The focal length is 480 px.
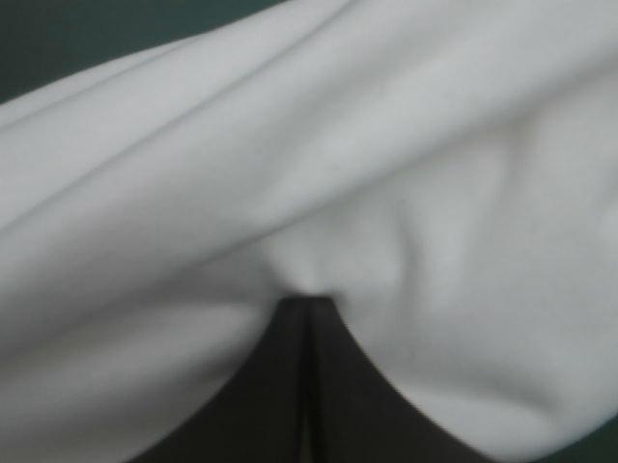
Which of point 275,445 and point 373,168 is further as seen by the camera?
point 373,168

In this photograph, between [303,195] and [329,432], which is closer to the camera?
[329,432]

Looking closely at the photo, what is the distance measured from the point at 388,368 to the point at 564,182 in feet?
0.219

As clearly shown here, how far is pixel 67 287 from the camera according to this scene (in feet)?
0.330

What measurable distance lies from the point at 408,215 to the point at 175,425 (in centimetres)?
7.7

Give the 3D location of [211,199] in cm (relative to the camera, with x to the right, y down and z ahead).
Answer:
(-2.0, -0.2, 10.3)

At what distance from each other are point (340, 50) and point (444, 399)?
9.1cm

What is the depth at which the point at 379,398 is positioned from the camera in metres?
0.075

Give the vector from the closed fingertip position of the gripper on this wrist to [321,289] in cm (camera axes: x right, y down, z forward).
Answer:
(0.2, -1.1, -0.3)

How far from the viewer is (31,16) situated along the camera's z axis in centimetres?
10.7

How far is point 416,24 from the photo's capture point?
10.9cm

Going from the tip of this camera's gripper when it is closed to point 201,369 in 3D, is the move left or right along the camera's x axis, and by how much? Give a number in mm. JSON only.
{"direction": "left", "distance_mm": 26}

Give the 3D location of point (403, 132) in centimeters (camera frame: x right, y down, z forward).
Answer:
(2.2, -1.7, 10.9)

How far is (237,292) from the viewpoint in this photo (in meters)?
0.114

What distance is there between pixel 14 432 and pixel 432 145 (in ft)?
0.379

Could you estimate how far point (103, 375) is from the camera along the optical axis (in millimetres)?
110

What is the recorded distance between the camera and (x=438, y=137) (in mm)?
112

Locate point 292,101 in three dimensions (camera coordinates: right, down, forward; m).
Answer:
(-0.003, -0.023, 0.104)

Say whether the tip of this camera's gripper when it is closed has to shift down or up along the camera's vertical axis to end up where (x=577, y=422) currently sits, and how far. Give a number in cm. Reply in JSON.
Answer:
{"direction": "down", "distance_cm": 2.6}

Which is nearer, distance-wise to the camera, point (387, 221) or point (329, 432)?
point (329, 432)

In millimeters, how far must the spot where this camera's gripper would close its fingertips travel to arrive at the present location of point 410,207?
40

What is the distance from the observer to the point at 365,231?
0.119 metres

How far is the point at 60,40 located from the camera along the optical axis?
10.8 cm

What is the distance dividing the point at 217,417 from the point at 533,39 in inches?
4.15

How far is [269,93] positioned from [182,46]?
0.023 meters
